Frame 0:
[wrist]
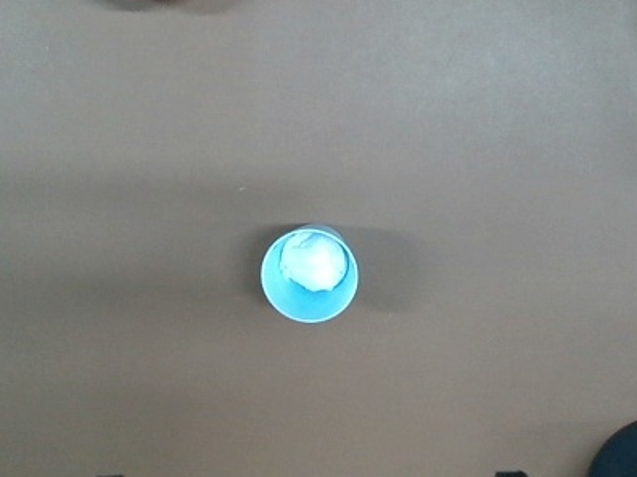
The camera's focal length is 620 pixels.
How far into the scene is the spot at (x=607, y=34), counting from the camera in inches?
~20.2 inches
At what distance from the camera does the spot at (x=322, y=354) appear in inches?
~23.2 inches
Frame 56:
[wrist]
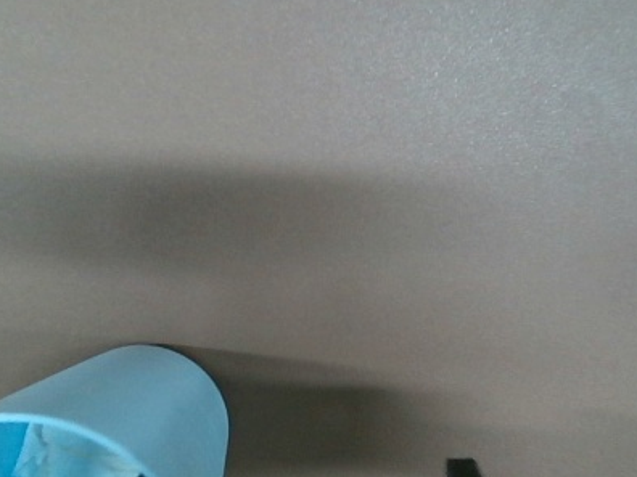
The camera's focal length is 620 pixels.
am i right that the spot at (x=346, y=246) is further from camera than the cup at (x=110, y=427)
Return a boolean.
true
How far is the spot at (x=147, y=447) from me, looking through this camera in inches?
~5.8 inches
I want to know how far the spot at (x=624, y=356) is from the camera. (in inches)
~7.9 inches
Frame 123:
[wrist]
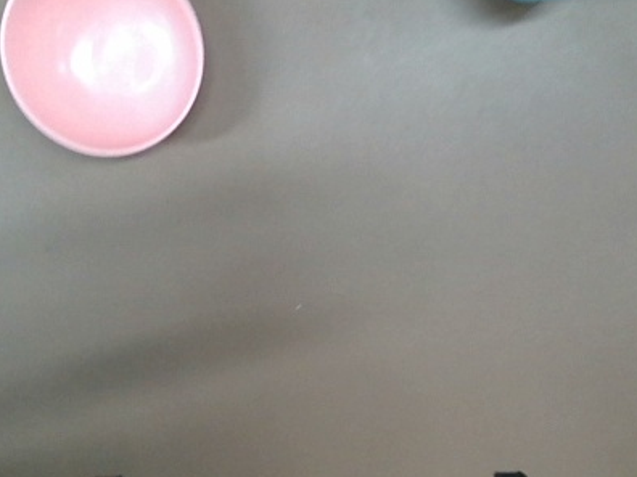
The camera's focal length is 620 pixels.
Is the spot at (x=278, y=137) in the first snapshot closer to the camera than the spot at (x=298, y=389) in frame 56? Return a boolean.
false
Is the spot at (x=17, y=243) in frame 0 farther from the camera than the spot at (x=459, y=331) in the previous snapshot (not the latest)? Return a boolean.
true
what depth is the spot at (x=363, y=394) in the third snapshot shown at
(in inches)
~20.6 inches
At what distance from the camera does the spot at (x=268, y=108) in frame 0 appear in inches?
~21.6 inches
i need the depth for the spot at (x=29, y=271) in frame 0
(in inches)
~23.4 inches
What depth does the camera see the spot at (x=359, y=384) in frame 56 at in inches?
~8.3 inches
